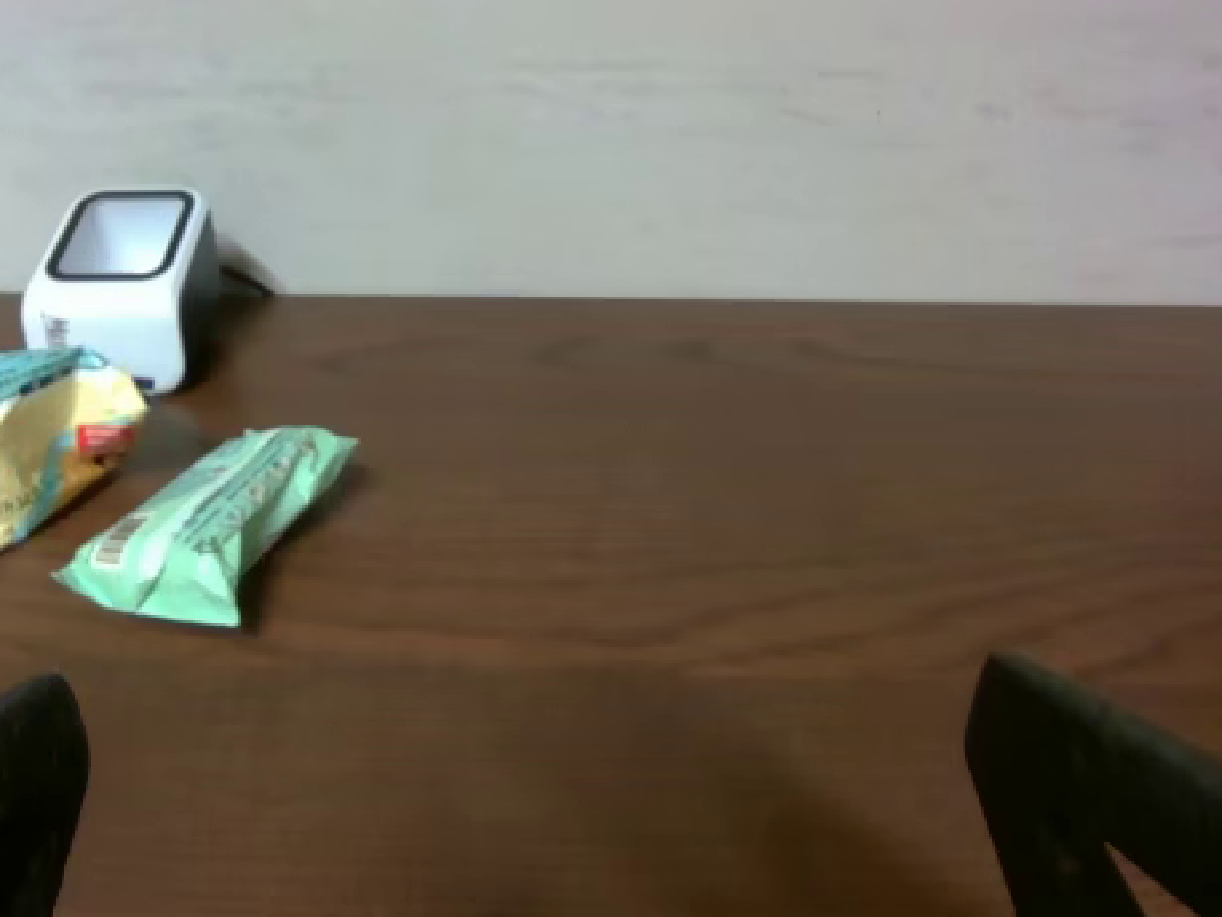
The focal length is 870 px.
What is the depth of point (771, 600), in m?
0.345
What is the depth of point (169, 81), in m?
0.543
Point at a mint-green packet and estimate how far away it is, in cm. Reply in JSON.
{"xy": [159, 568], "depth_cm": 32.7}
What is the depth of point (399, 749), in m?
0.287
